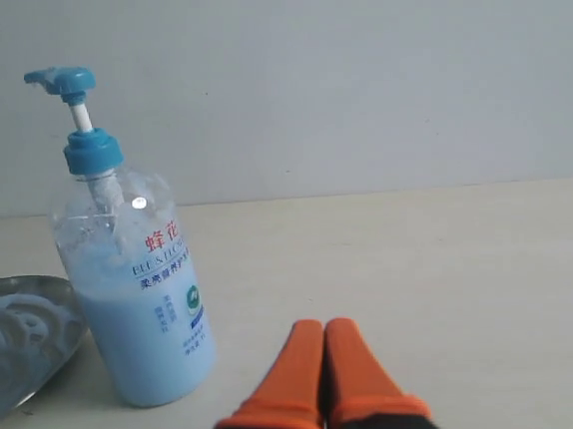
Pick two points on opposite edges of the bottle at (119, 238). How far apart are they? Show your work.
Actual size ≈ 26.4 cm
Edge pixels: (68, 66), (168, 402)
Apparent size = √((168 − 68)² + (402 − 66)²) = 351 px
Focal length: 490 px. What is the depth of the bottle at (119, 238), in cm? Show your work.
Distance = focal length × actual size / apparent size = 490 × 26.4 / 351 = 36.9 cm
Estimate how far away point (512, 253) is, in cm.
54.4
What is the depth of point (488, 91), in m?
0.64
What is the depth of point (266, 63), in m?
0.64
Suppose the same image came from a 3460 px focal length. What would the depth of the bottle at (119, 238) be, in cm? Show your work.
Distance = focal length × actual size / apparent size = 3460 × 26.4 / 351 = 260.2 cm
